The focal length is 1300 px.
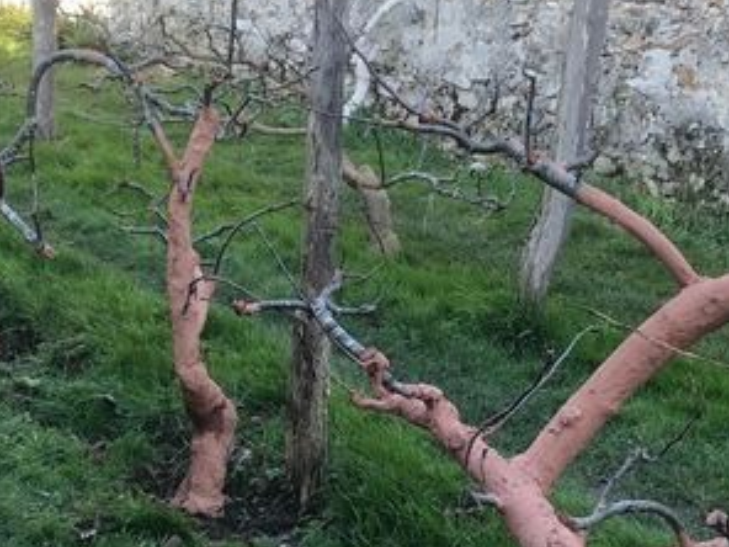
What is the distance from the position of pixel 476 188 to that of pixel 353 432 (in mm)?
3789

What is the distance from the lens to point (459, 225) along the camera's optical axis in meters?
7.89

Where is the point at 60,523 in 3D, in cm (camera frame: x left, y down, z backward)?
(98, 80, -411)

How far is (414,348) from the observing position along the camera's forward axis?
5949 millimetres

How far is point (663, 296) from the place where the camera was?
6.81 meters

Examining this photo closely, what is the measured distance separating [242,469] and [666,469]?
5.50ft

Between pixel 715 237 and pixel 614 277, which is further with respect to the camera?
pixel 715 237

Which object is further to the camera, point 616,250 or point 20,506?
point 616,250

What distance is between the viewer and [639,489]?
4.91 m

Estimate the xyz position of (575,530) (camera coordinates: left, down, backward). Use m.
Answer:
(-0.49, 0.59, -2.98)

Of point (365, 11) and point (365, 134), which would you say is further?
point (365, 11)

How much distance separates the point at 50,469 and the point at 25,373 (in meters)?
0.91

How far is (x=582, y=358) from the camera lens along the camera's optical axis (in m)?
5.92

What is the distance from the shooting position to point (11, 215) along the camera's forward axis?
5.06m

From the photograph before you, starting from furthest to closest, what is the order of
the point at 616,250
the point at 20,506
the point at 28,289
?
the point at 616,250 > the point at 28,289 > the point at 20,506

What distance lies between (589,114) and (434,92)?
4.06m

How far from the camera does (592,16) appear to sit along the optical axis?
620cm

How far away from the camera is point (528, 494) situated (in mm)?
3052

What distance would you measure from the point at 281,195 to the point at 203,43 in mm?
4705

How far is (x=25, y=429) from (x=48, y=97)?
15.5 ft

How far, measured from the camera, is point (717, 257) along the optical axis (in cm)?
782

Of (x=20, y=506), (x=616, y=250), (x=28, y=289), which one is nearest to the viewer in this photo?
(x=20, y=506)

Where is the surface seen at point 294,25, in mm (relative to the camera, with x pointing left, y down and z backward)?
(626, -2184, -11599)
